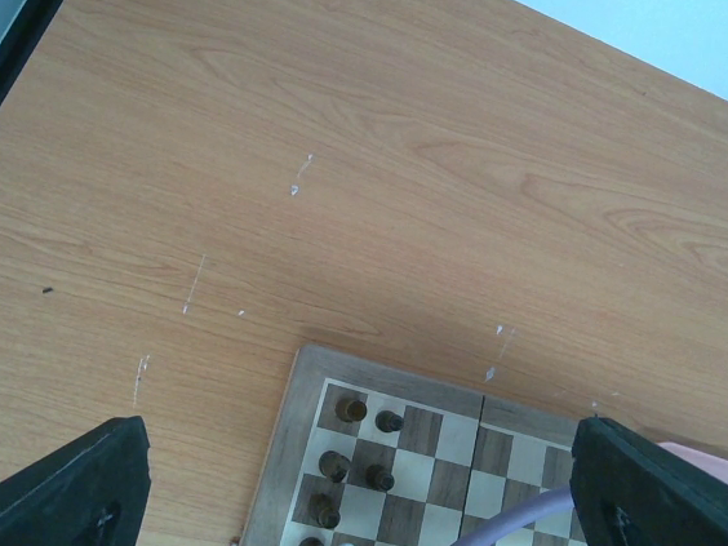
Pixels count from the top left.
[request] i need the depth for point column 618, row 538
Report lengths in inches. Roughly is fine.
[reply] 3 inches
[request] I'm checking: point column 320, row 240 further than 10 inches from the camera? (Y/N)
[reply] Y
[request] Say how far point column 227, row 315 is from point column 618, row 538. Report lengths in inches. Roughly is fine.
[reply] 13 inches
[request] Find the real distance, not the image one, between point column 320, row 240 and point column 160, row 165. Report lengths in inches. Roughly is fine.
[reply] 5 inches
